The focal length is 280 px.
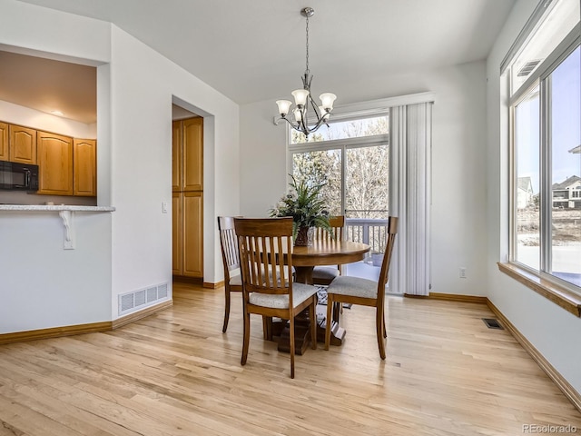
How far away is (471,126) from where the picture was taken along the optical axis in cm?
323

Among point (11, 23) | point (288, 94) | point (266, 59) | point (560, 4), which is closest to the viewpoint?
point (560, 4)

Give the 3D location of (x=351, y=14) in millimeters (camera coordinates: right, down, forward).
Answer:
(533, -1771, 2418)

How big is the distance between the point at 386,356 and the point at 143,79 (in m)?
3.41

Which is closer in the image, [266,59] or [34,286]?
[34,286]

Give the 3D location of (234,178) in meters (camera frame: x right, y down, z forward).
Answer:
(-0.88, -0.62, 4.39)

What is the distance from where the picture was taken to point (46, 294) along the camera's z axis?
2354 mm

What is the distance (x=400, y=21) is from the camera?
2510 mm

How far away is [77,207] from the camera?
235 centimetres

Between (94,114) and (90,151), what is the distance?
25.2 inches

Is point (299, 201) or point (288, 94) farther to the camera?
point (288, 94)

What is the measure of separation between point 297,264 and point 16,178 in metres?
4.51

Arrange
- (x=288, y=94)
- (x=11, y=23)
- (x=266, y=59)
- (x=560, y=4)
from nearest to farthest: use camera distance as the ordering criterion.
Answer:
(x=560, y=4) → (x=11, y=23) → (x=266, y=59) → (x=288, y=94)

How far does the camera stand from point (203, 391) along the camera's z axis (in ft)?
5.34

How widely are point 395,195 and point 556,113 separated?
1729 mm

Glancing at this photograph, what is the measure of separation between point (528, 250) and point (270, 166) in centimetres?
321

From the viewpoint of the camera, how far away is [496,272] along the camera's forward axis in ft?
9.41

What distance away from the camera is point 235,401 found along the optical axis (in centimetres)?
155

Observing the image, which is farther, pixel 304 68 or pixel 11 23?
pixel 304 68

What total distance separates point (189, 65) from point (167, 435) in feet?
11.6

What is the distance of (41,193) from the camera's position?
4.36 m

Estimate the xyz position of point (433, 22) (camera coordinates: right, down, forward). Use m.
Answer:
(1.30, -1.77, 2.52)

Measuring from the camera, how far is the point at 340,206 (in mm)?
3912
